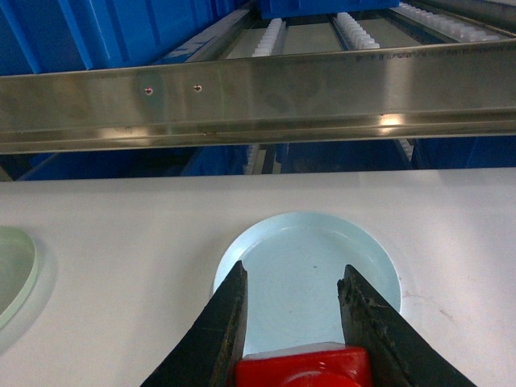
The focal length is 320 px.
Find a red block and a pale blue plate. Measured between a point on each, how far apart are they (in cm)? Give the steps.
Red block: pixel (341, 366), depth ≈ 7.2 cm
Pale blue plate: pixel (294, 254), depth ≈ 37.0 cm
Offset across the image ≈ 3.2 cm
Depth offset = 37.0 - 7.2 = 29.8 cm
Straight-line distance = √(offset across the image² + depth offset²) = √(3.2² + 29.8²) = 30.0 cm
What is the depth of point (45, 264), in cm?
39.8
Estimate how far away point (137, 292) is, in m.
0.36
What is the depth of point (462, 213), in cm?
39.4
